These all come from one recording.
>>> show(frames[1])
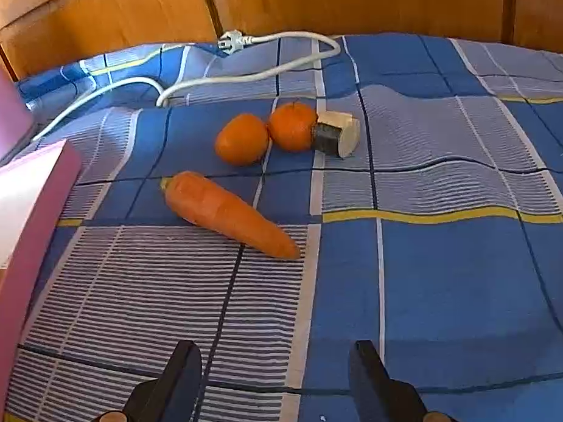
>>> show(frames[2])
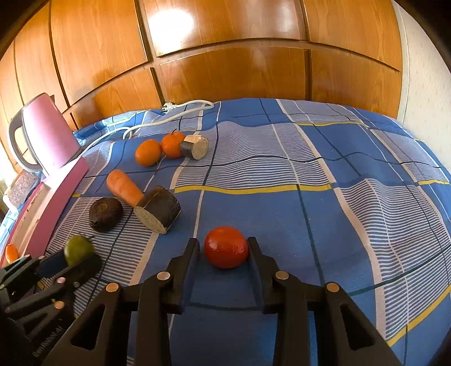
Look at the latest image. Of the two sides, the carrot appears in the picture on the left.
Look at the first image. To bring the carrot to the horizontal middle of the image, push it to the right.
